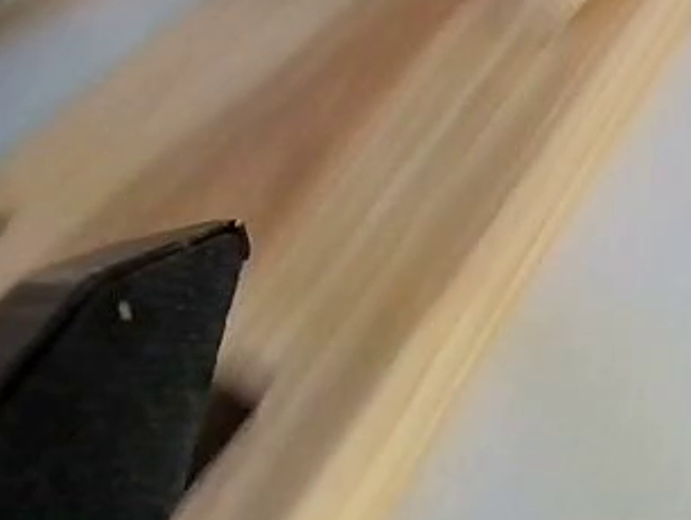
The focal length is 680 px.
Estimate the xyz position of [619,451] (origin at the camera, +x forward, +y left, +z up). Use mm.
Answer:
(129, -53, -37)

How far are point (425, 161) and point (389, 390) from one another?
5.9 centimetres

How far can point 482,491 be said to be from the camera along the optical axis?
13.4cm

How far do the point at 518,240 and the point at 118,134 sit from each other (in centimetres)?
13.3

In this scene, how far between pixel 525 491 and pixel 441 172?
7.4 cm

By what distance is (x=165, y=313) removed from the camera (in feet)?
0.288

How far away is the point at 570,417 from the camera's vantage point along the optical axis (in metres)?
0.135

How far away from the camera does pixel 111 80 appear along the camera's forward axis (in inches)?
9.76

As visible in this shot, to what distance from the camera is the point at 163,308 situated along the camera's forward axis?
0.087 metres

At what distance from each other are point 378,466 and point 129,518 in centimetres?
6.6

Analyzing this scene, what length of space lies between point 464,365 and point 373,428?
0.024 m

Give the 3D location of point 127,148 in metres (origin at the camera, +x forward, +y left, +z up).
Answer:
(0.218, 0.064, 0.034)

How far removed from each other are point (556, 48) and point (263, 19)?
0.346ft

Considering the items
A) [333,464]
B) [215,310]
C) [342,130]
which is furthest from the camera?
[342,130]

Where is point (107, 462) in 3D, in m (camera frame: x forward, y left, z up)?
(0.077, 0.024, -0.020)

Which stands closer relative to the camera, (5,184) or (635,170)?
(635,170)

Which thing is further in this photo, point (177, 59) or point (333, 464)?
point (177, 59)

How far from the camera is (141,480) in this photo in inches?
3.24

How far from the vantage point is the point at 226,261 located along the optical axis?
103 mm

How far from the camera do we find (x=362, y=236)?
0.164 metres

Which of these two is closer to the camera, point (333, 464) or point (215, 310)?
point (215, 310)

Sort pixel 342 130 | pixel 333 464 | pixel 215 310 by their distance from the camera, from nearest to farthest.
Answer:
pixel 215 310 < pixel 333 464 < pixel 342 130

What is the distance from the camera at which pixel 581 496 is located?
12.7 cm
